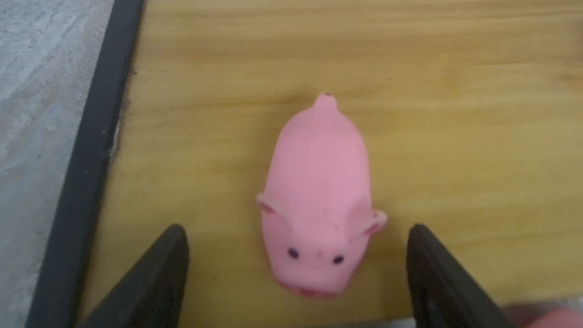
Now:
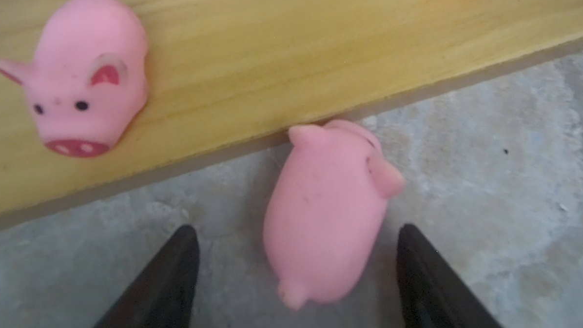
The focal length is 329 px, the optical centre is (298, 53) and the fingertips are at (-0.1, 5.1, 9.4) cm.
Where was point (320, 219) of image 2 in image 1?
out of view
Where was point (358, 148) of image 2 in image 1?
out of view
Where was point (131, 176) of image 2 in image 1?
[347, 324]
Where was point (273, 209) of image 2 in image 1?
out of view
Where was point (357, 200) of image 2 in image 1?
out of view
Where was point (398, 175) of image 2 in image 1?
out of view
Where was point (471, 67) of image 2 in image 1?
out of view
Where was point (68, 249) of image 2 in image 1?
out of view
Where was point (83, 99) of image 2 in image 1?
[342, 253]
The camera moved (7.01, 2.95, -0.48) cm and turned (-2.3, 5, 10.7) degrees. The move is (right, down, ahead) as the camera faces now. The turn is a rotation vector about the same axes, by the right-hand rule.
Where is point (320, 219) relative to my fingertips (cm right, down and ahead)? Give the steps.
In image 1: out of view, so can't triangulate
Depth by eye ≈ 8.2 cm
Right of the camera ≈ 0.6 cm
Down from the camera ≈ 3.9 cm
Offset = (right, down, depth) - fingertips = (0.6, 3.9, 8.2) - (-0.1, 5.1, 9.4) = (0.7, -1.2, -1.2) cm
Would the fingertips close on that exact spot? maybe
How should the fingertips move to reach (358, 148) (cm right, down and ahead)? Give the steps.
In image 1: out of view, so can't triangulate
Depth by eye ≈ 9.0 cm
Right of the camera ≈ 1.6 cm
Down from the camera ≈ 2.4 cm
Offset = (right, down, depth) - fingertips = (1.6, 2.4, 9.0) - (-0.1, 5.1, 9.4) = (1.7, -2.7, -0.4) cm
Would the fingertips close on that exact spot? no
